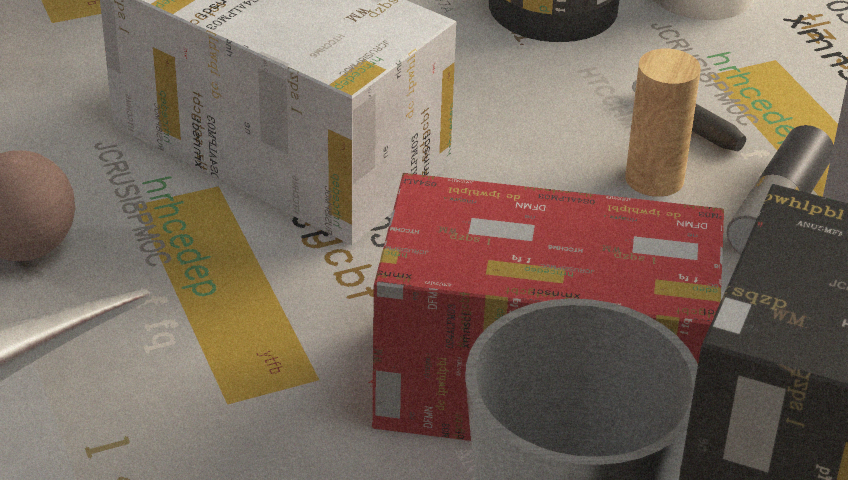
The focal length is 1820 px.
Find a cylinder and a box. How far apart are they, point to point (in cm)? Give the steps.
Cylinder: at (662, 121), depth ≈ 72.9 cm
Box: at (289, 97), depth ≈ 70.0 cm
Offset in the image plane ≈ 14.7 cm
Depth offset = 72.9 − 70.0 = 2.9 cm
Total distance = √(offset in the image plane² + depth offset²) = √(14.7² + 2.9²) = 15.0 cm
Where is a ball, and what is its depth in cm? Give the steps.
Location: (32, 205)
Opposite edges: (37, 153), (37, 257)
Size in pixels = 257 − 153 = 104 px
Actual size ≈ 4.0 cm
Distance = focal length × actual size / size in pixels = 1820 × 4.0 / 104 = 70.0 cm
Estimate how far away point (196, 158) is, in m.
0.757
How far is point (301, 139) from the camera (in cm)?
70.9
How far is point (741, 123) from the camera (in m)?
0.795
